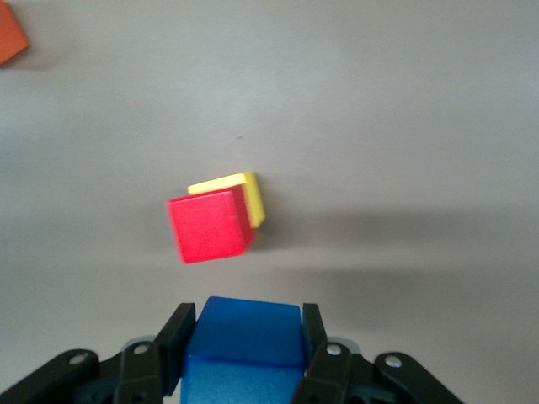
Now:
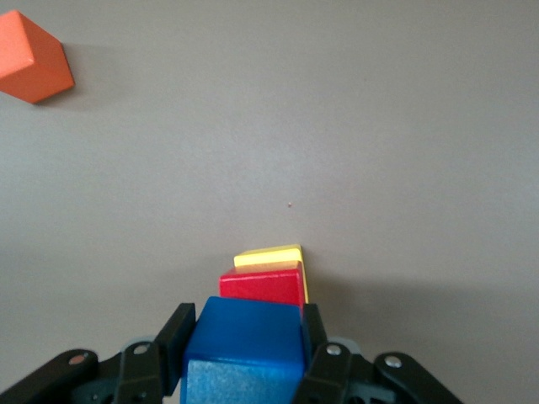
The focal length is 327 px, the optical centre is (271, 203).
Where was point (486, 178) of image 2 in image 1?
[416, 91]
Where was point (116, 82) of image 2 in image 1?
[66, 37]
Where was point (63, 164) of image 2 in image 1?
[36, 123]
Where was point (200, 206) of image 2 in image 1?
[162, 147]
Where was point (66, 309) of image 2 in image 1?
[66, 247]
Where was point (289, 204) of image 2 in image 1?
[239, 137]
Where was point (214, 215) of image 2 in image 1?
[175, 154]
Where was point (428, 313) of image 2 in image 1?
[368, 220]
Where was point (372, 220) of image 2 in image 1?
[314, 142]
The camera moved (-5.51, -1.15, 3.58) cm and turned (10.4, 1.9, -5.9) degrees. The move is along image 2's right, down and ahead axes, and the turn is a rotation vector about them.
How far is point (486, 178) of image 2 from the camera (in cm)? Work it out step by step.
In image 1: (416, 91)
Lens distortion: small
With the camera's turn undone = (416, 91) rotated by (-10.4, -1.9, 5.9) degrees = (405, 169)
Disparity in x = 405 - 486 = -81 px
Pixels from centre = 405 - 271 = 134 px
Depth = (focal length × move right - pixels from centre × move ahead) / disparity = (327 × (-5.51) - 134 × 3.58) / (-81) = (-1801.77 - 479.72) / (-81) = -2281.49 / (-81) = 28.2 cm
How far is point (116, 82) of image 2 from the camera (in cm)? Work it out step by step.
In image 1: (66, 37)
Lens distortion: small
With the camera's turn undone = (66, 37) rotated by (-10.4, -1.9, 5.9) degrees = (81, 85)
Disparity in x = 81 - 116 = -35 px
Pixels from centre = 81 - 271 = -190 px
Depth = (focal length × move right - pixels from centre × move ahead) / disparity = (327 × (-5.51) - (-190) × 3.58) / (-35) = (-1801.77 - (-680.2)) / (-35) = -1121.57 / (-35) = 32.0 cm
